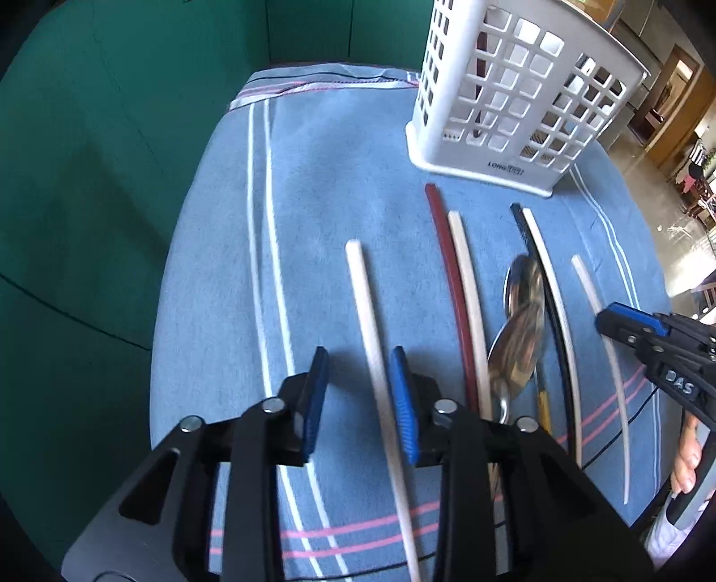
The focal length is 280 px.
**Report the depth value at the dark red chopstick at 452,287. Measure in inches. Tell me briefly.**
The dark red chopstick at 452,287 appears at a camera distance of 5.9 inches.

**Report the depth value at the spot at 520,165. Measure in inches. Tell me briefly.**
The spot at 520,165 appears at a camera distance of 6.6 inches.

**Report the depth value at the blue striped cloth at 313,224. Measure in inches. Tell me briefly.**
The blue striped cloth at 313,224 appears at a camera distance of 6.3 inches.

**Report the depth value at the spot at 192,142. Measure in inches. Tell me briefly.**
The spot at 192,142 appears at a camera distance of 23.2 inches.

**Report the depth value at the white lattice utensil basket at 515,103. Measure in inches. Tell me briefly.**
The white lattice utensil basket at 515,103 appears at a camera distance of 4.8 inches.

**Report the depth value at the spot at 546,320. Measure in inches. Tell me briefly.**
The spot at 546,320 appears at a camera distance of 5.9 inches.

